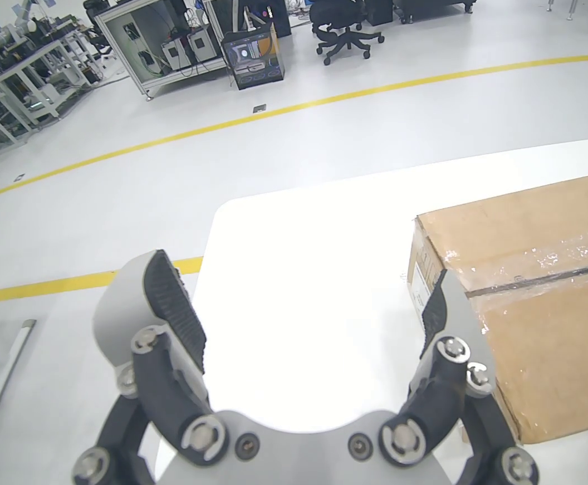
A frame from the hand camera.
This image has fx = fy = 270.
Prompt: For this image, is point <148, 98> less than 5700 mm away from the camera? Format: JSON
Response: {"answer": true}

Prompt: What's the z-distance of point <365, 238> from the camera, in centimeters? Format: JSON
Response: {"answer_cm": 52.1}

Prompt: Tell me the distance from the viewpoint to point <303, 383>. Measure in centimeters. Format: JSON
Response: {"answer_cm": 38.6}

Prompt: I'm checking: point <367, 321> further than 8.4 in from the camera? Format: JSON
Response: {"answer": true}

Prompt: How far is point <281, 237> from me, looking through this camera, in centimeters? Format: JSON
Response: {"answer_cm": 57.6}

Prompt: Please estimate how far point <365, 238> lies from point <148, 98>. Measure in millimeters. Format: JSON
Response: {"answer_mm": 3626}

